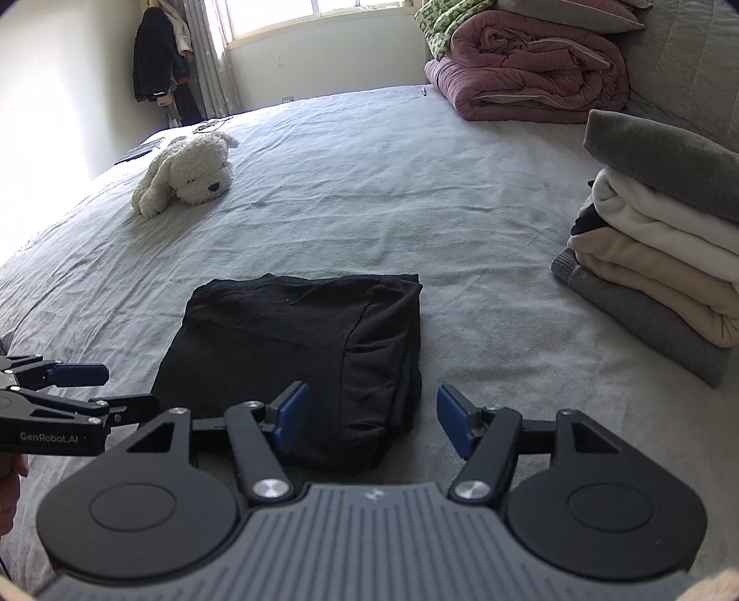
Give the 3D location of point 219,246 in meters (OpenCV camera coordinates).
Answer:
(-0.198, -0.078, 0.410)

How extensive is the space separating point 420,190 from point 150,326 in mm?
375

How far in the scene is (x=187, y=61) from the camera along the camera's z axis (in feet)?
5.576

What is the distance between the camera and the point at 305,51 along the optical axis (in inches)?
73.53

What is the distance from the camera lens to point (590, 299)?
0.843 ft

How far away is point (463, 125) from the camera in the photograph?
68.0 centimetres

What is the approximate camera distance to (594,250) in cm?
23.3

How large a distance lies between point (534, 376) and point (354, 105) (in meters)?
1.058

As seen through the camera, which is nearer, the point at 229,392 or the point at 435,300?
the point at 229,392

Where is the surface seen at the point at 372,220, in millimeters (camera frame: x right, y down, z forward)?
(0, -103, 401)

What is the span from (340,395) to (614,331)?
0.226 m

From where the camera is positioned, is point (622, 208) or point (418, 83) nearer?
point (622, 208)

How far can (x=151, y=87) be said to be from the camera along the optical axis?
1633 mm

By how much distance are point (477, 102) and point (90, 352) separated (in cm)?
89.2

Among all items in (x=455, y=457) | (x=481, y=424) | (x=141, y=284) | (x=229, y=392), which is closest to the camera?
(x=481, y=424)

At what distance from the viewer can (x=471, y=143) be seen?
0.571 m

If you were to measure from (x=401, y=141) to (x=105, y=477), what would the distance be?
0.687m

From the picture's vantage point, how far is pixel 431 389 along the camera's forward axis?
22.4cm

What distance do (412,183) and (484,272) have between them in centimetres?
21.5

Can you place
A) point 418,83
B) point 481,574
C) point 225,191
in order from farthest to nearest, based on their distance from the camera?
point 418,83, point 225,191, point 481,574

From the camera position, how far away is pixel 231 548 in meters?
0.038

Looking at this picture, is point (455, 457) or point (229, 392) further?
point (229, 392)

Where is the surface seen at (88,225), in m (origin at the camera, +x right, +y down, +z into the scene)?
(-0.719, -0.206, 0.632)
